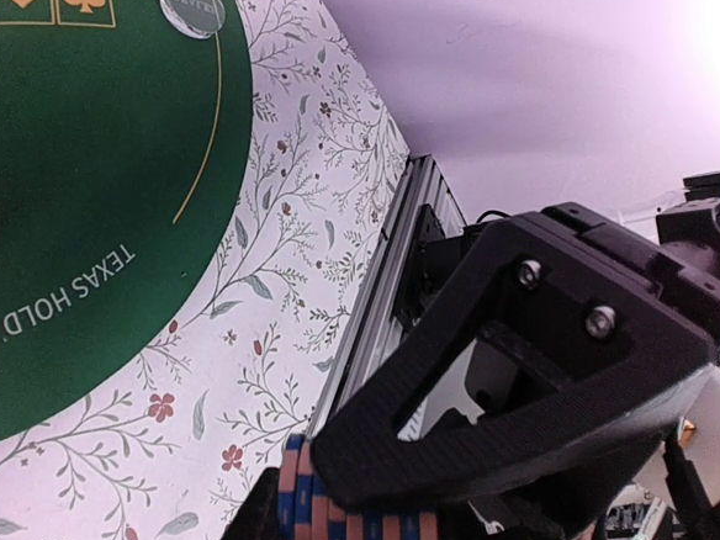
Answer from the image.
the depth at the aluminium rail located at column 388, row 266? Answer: ~48.6 centimeters.
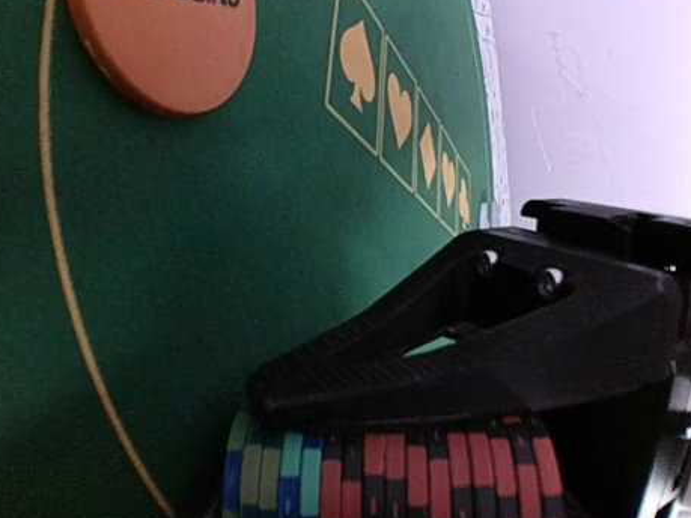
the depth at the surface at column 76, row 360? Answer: ~6.8 centimeters.
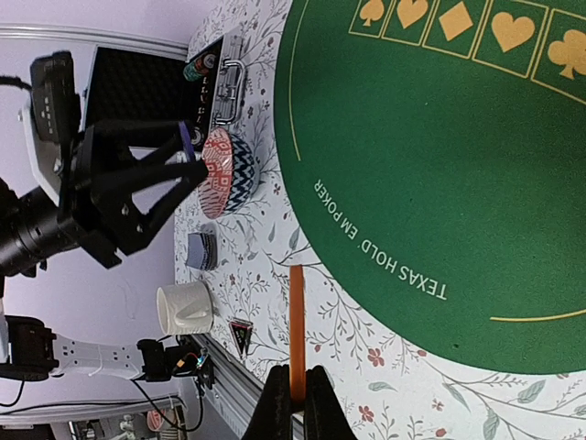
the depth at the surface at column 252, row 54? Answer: ~42.6 centimeters.
